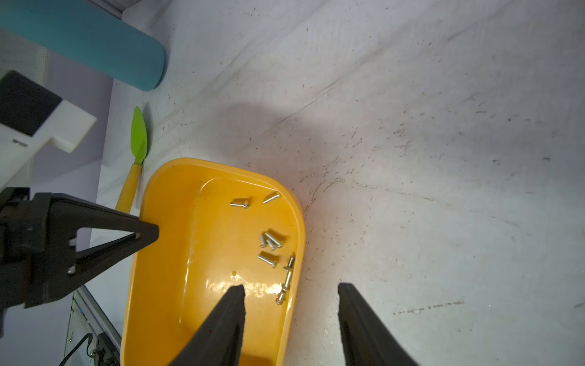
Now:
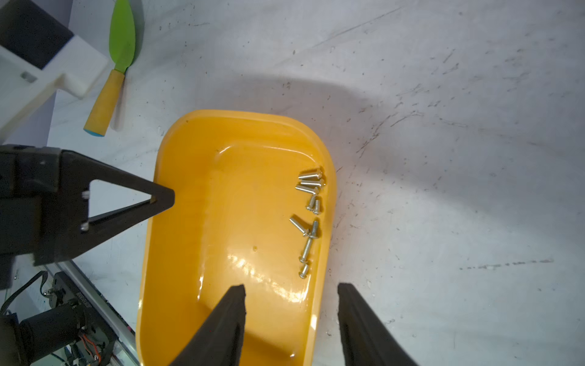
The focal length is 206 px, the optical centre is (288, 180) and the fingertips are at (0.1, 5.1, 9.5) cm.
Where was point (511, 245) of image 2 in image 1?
[428, 289]
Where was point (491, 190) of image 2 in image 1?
[404, 240]
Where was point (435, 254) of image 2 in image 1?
[372, 301]
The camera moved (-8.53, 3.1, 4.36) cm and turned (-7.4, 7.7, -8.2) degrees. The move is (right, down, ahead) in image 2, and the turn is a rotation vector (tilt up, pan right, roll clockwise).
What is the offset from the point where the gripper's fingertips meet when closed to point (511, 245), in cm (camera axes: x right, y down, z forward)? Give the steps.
Match in image 1: (428, 289)
Lens distortion: small
Corrected for the turn = (428, 289) rotated by (7.4, -7.7, 8.2) degrees = (372, 265)
Shift in x = 372 − 511 = -139 px
Pixels from centre = 372 − 288 = 84 px
Depth = (focal length × move right − pixels from centre × move ahead) ÷ shift = (206 × (-8.53) − 84 × 4.36) ÷ (-139) = (-1757.18 − 366.24) ÷ (-139) = -2123.42 ÷ (-139) = 15.3 cm
Right of the camera ≈ 16.6 cm
Down from the camera ≈ 4.5 cm
Offset = (right, down, depth) − fingertips = (16.6, 4.5, 15.3) − (0.1, 5.1, 9.5) = (16.5, -0.6, 5.8) cm
Would closing now pinch that exact spot? no
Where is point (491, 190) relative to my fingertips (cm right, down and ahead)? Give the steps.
Match in image 1: (404, 240)
Lens distortion: small
Corrected for the turn = (404, 240) rotated by (7.4, -7.7, 8.2) degrees = (360, 222)
Shift in x = 360 − 491 = -131 px
Pixels from centre = 360 − 288 = 72 px
Depth = (focal length × move right − pixels from centre × move ahead) ÷ shift = (206 × (-8.53) − 72 × 4.36) ÷ (-131) = (-1757.18 − 313.92) ÷ (-131) = -2071.1 ÷ (-131) = 15.8 cm
Right of the camera = (x − centre x) × depth ÷ focal length = (491 − 288) × 15.8 ÷ 206 = 15.6 cm
Down from the camera = (y − centre y) × depth ÷ focal length = (190 − 180) × 15.8 ÷ 206 = 0.8 cm
Offset = (right, down, depth) − fingertips = (15.6, 0.8, 15.8) − (0.1, 5.1, 9.5) = (15.5, -4.3, 6.3) cm
Would closing now pinch that exact spot? no
